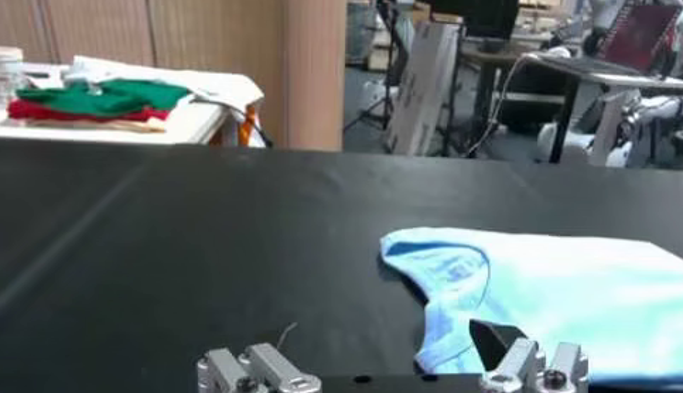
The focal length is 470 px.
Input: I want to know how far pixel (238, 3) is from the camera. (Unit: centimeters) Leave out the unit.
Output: 177.7
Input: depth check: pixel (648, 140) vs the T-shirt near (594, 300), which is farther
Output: pixel (648, 140)
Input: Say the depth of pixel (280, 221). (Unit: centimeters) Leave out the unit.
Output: 50.2
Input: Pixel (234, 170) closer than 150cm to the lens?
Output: Yes.
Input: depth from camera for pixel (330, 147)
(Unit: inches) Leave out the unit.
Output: 66.2
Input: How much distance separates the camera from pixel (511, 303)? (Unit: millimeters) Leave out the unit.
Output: 332
